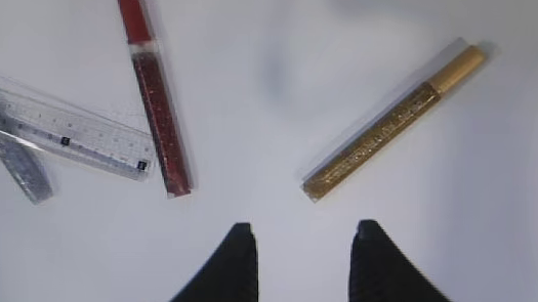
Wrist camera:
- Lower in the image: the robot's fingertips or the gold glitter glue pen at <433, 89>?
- the robot's fingertips
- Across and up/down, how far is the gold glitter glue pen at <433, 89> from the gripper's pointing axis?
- right: 79mm; down: 24mm
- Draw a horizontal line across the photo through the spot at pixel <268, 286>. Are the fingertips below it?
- no
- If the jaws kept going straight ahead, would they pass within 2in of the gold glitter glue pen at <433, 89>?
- no
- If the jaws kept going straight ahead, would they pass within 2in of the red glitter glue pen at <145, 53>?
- no
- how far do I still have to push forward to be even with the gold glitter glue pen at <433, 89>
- ~169mm
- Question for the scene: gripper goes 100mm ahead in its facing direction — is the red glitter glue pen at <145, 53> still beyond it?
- yes
